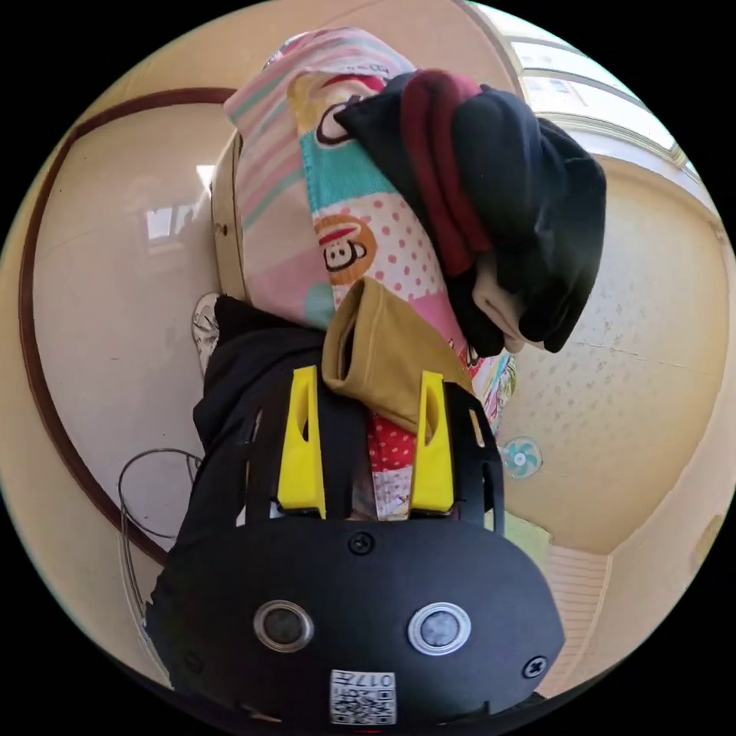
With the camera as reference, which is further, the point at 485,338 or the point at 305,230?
the point at 485,338

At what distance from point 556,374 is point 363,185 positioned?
6.856 feet

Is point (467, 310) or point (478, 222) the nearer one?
point (478, 222)

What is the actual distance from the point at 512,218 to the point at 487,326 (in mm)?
235

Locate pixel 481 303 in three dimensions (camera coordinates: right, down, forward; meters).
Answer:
(0.180, -0.119, 0.318)

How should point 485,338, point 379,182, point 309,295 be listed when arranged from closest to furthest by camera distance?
point 379,182, point 309,295, point 485,338

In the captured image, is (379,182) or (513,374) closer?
(379,182)

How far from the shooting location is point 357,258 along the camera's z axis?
9.39 inches

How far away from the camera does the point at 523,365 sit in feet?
5.480

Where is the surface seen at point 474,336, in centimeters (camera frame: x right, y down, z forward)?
(22.2, -8.4, 42.9)

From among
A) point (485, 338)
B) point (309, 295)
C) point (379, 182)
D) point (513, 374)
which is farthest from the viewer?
point (513, 374)

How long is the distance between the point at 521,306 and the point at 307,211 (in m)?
0.353

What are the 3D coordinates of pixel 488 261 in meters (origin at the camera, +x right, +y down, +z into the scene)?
(0.178, -0.174, 0.273)

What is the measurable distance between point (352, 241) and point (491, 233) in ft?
0.598

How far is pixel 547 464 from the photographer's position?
1.731 meters

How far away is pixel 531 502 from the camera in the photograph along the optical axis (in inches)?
76.97

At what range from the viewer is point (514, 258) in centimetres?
22.5

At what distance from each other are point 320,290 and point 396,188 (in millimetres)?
171

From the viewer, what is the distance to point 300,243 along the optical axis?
0.261 m

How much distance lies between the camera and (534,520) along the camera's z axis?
1974 mm

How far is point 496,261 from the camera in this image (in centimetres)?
25.0

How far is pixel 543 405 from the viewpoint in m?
1.637

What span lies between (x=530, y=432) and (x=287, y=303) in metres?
2.371
